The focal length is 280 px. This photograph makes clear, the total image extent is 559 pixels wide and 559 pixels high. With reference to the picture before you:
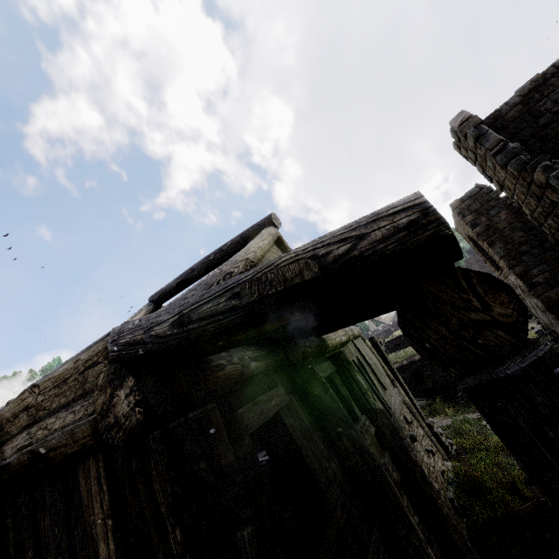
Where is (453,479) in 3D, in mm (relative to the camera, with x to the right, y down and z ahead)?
(4834, 5561, 7754)

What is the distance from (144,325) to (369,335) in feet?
199

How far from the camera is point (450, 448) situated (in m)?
9.94

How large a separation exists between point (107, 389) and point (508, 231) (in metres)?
19.1

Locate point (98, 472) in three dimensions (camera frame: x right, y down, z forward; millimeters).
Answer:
(-1403, 1491, 2164)

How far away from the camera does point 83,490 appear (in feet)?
7.48

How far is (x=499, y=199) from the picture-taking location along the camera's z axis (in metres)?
15.4

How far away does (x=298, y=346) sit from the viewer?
4.68 metres

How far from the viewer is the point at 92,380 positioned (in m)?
2.37

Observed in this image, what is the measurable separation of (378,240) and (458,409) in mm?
17702

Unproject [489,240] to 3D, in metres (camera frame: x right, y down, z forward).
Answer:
(11.60, -2.15, 15.43)

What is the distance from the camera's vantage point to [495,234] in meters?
15.3

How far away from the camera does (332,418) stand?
383 centimetres

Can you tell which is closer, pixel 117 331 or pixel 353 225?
pixel 353 225

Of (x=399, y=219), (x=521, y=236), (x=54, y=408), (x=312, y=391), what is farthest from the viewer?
(x=521, y=236)

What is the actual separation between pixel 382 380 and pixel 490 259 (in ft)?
50.9

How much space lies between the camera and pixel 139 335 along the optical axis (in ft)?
6.72

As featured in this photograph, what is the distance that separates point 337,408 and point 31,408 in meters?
3.54

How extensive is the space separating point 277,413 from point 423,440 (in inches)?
298

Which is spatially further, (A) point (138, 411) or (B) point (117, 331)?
(B) point (117, 331)

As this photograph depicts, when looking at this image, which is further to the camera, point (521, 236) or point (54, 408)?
point (521, 236)

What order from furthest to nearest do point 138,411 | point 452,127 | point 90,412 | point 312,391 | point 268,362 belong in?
point 452,127 → point 312,391 → point 268,362 → point 90,412 → point 138,411

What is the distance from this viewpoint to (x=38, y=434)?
2.55 m
